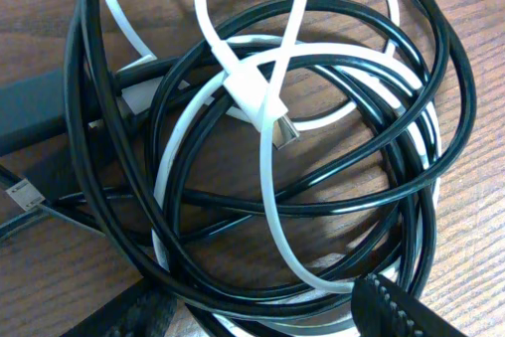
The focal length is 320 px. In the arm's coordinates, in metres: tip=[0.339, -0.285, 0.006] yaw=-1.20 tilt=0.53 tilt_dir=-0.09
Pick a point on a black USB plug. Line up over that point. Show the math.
Black USB plug: pixel (15, 113)
Going straight down, the gripper lands at: (261, 289)
Error right in the picture ≈ -0.063 m
Error up in the picture ≈ 0.048 m
Picture right, in the arm's axes = (cos(yaw), sin(yaw)) = (cos(-1.20), sin(-1.20)) = (0.362, -0.932)
Picture up, in the arm's axes = (-sin(yaw), cos(yaw)) = (0.932, 0.362)
Move = error right × picture right + error up × picture up = -0.063 × (0.362, -0.932) + 0.048 × (0.932, 0.362) = (0.022, 0.076) m
New position = tip + move = (0.339, -0.285) + (0.022, 0.076) = (0.361, -0.209) m
Distance to move = √(0.022² + 0.076²) = 0.079 m
Lined up before moving (within 0.02 m)? 0.079 ≥ 0.02, so no
